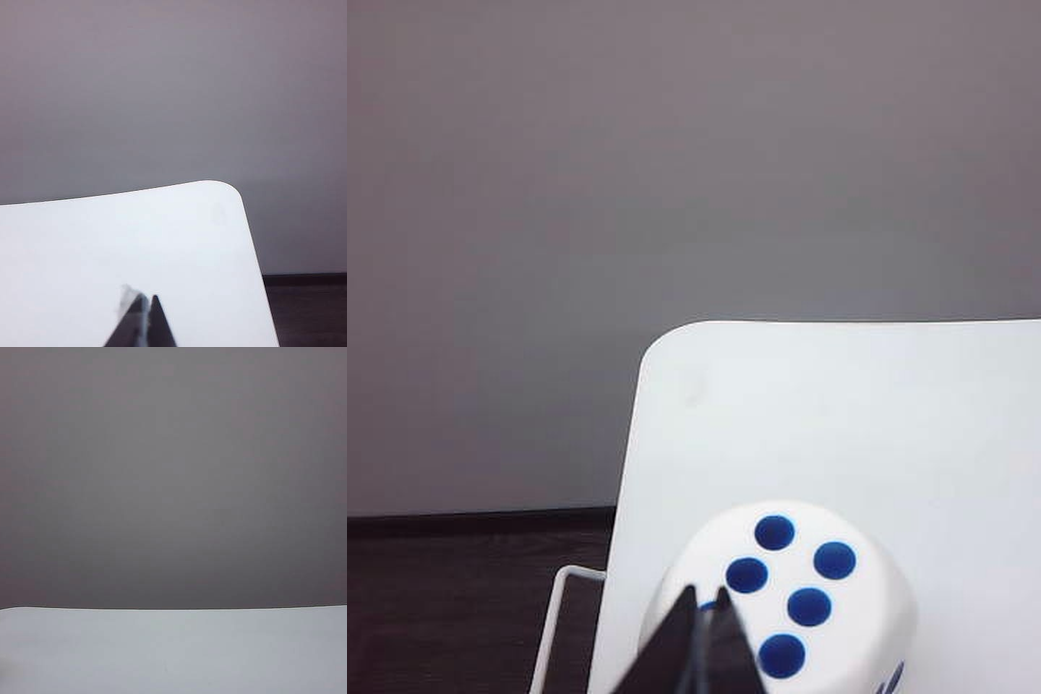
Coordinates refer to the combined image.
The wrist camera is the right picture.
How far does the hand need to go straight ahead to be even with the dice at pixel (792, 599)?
Something like 8.9 centimetres.

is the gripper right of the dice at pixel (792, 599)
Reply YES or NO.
NO

